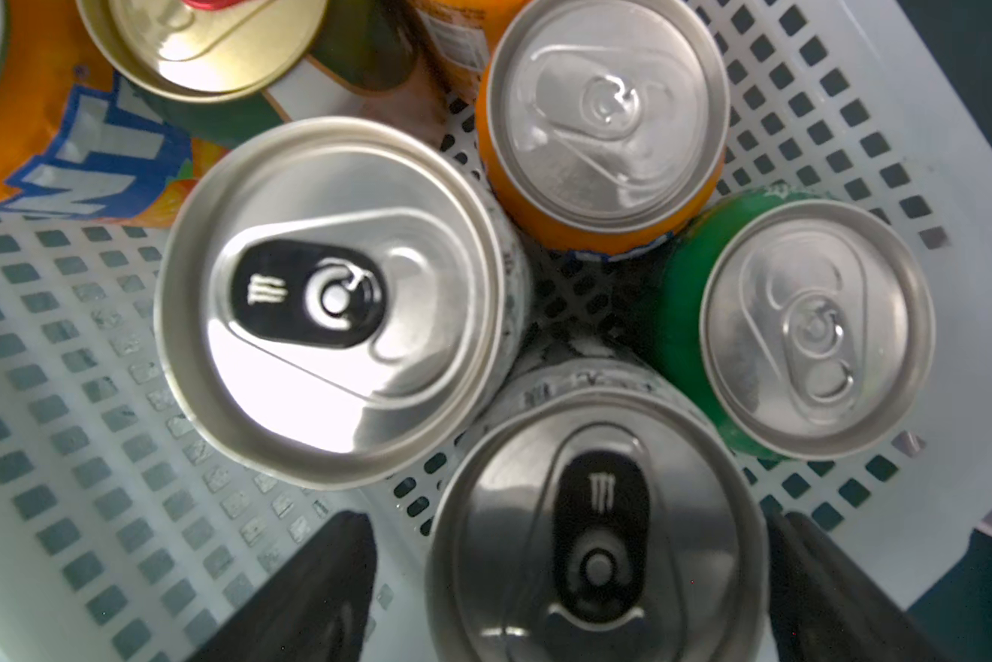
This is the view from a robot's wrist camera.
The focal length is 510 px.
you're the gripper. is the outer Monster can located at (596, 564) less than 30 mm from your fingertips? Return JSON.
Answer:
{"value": true}
